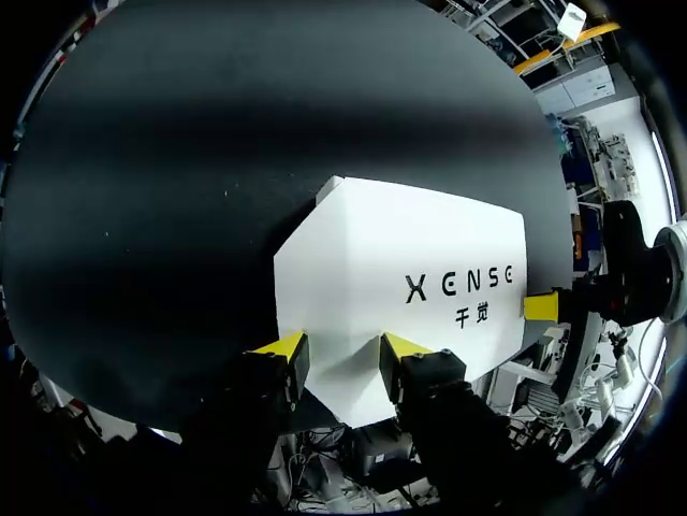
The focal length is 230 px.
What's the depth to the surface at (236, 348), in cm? 12.3cm.
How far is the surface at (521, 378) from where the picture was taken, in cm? 103.2cm.
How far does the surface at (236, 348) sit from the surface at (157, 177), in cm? 12.6cm.
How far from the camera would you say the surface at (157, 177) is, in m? 0.107m.
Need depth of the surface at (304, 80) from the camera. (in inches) 5.7in.
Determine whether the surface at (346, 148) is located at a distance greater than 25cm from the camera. Nope.
